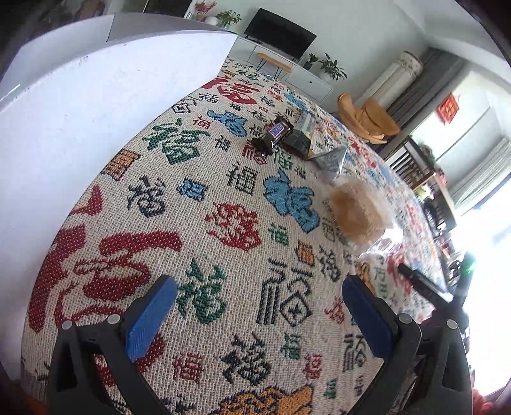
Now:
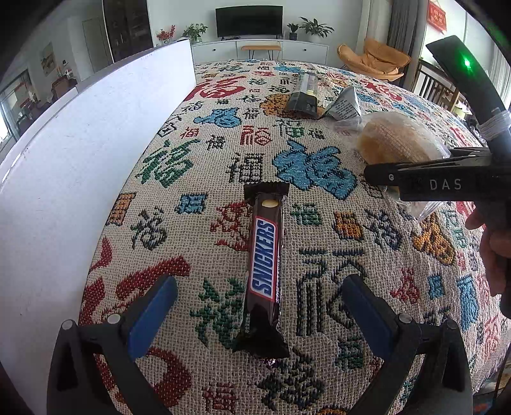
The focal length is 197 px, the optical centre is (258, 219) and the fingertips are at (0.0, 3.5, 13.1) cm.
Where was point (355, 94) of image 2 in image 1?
[345, 156]
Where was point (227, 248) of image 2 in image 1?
[216, 239]
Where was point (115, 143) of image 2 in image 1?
[144, 101]
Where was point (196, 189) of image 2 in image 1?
[199, 178]
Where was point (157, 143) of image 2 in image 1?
[170, 116]
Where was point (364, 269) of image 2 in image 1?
[310, 288]
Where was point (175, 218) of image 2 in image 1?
[176, 197]
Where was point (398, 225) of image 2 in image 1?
[340, 264]
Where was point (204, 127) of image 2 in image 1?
[215, 124]
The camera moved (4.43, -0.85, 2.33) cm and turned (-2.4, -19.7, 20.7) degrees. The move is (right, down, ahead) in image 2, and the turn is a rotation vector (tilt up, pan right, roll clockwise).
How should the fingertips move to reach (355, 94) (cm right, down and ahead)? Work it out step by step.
Match in image 1: (345, 156)
Lens distortion: too large to triangulate
Depth by eye ~ 17.5 cm
Right of the camera ~ 11.3 cm
Down from the camera ~ -14.7 cm
From the fingertips = (right, down, depth) - fingertips = (11.3, -14.7, 17.5) - (0.0, 3.5, 13.1) = (11.3, -18.2, 4.4) cm
Between the fingers? no
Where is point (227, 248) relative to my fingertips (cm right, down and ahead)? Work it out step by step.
Match in image 1: (216, 239)
Lens distortion: small
Without the rotation = (216, 239) rotated by (2.4, 19.7, -20.7) degrees = (291, 232)
Shift in x = 291 - 227 = 64 px
Pixels from centre = 291 - 258 = 33 px
Depth = (focal length * move right - pixels from centre * move ahead) / shift = (197 * 4.43 - 33 * 2.33) / 64 = (872.71 - 76.89) / 64 = 795.82 / 64 = 12.4 cm
Right of the camera = (x - centre x) * depth / focal length = (227 - 258) * 12.4 / 197 = -2.0 cm
Down from the camera = (y - centre y) * depth / focal length = (248 - 219) * 12.4 / 197 = 1.8 cm
From the fingertips = (right, down, depth) - fingertips = (-2.0, 1.8, 12.4) - (0.0, 3.5, 13.1) = (-2.0, -1.7, -0.7) cm
Between the fingers? maybe
